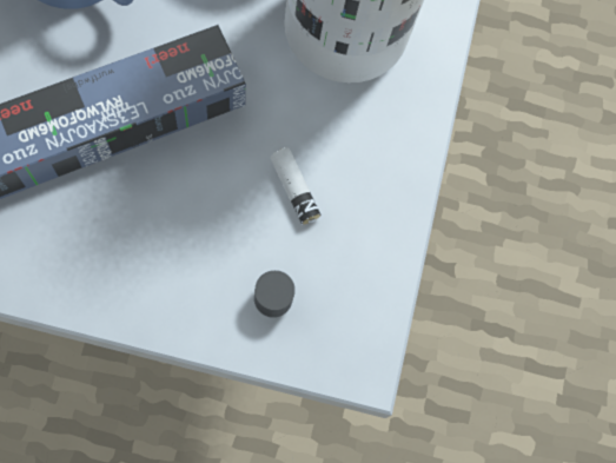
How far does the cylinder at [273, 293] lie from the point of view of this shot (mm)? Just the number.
548
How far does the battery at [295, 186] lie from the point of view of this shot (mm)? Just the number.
580
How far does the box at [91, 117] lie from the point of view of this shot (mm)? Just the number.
560
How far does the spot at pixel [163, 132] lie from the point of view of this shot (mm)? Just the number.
590
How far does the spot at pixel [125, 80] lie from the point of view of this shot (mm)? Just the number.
568
